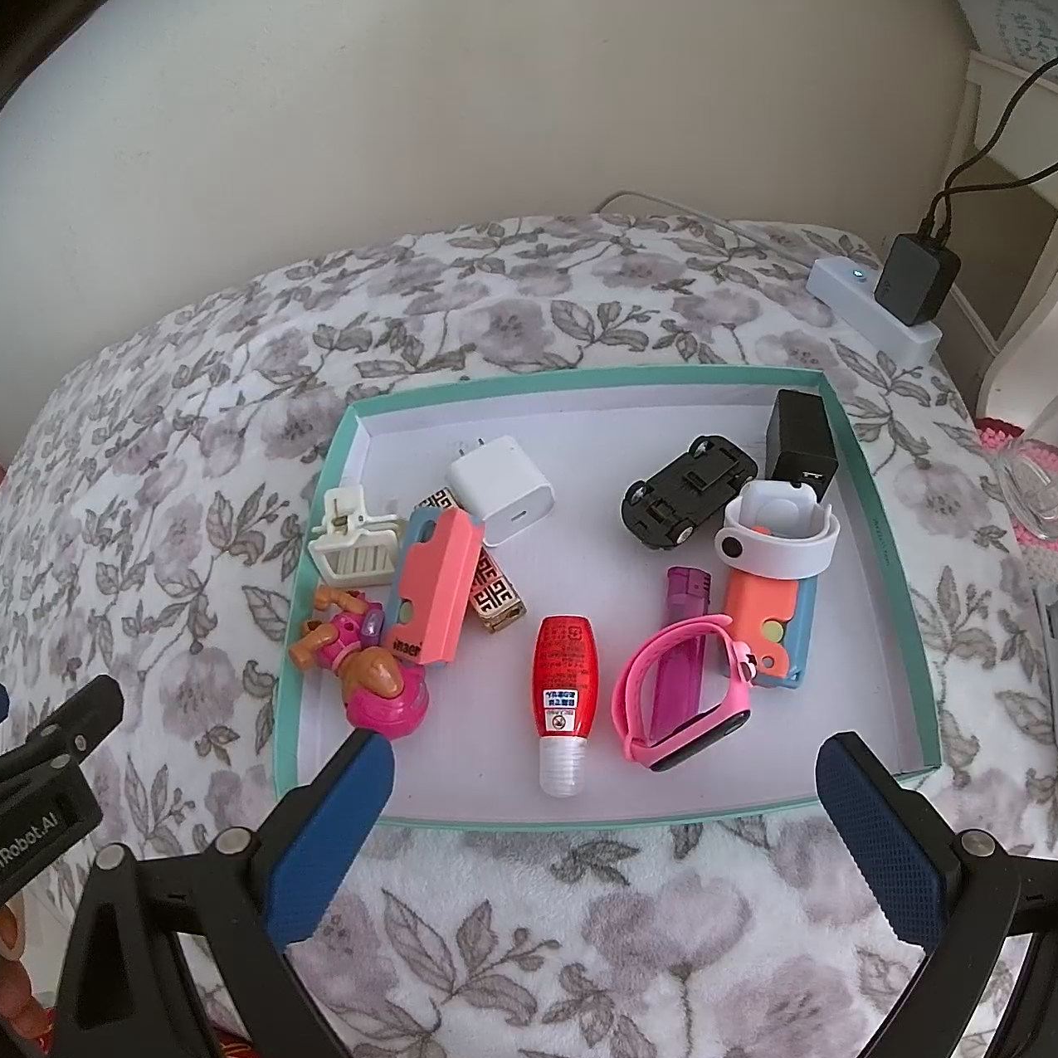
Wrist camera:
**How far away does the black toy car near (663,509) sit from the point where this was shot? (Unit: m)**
I'd estimate 0.239 metres.

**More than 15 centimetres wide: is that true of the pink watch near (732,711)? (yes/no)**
no

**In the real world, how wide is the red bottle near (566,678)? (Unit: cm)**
Looks like 2.6 centimetres.

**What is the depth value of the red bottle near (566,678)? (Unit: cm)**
The camera is 20.8 centimetres from the red bottle near (566,678).

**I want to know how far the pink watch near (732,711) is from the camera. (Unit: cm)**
It's roughly 18.4 centimetres from the lens.

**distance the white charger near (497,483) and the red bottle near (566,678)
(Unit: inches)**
Roughly 4.0 inches.

